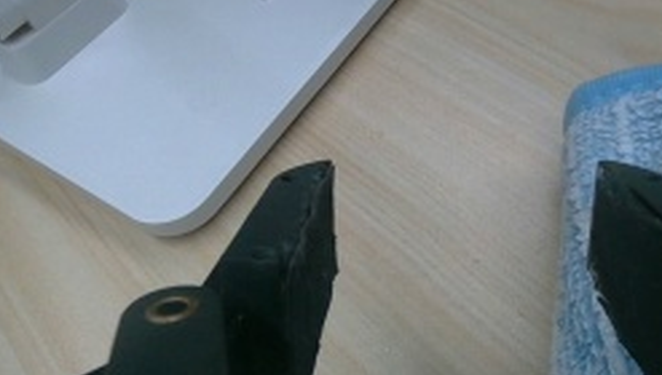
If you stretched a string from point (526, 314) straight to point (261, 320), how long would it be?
Approx. 0.096 meters.

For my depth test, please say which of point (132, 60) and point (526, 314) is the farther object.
Point (132, 60).

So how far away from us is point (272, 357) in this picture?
Approx. 0.074 meters.

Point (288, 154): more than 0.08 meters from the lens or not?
Yes.

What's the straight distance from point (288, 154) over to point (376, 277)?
Approx. 0.054 meters.

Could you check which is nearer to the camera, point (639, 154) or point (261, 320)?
Point (261, 320).

